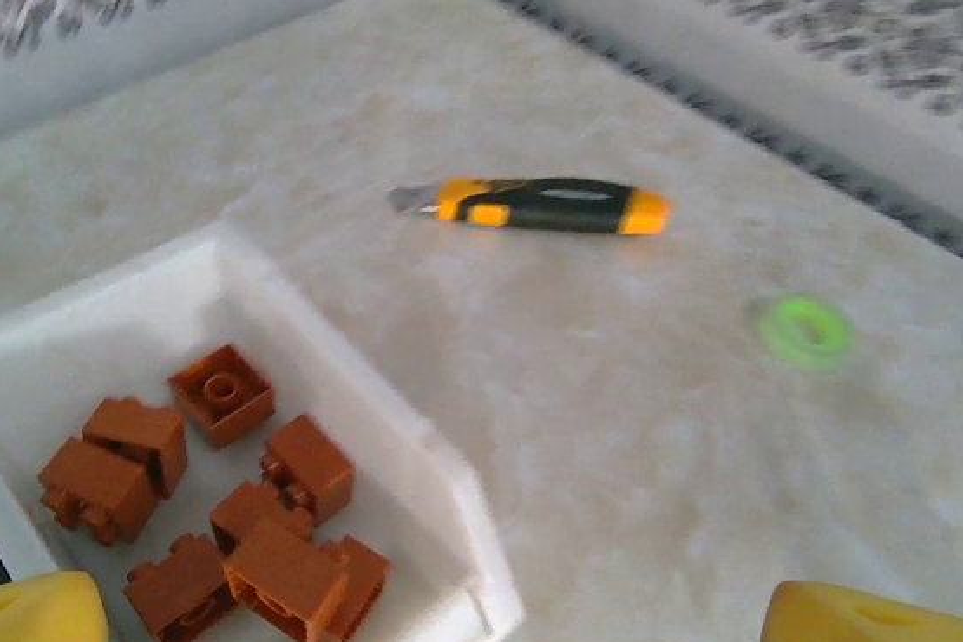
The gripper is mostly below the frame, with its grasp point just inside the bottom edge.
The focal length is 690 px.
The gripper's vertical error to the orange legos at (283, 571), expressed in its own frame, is 7 cm down.
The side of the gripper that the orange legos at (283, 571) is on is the left.
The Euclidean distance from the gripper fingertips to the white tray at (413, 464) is 13 cm.
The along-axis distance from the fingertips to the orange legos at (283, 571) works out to 8 cm.
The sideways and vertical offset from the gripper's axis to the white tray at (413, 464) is 1 cm left and 6 cm down.
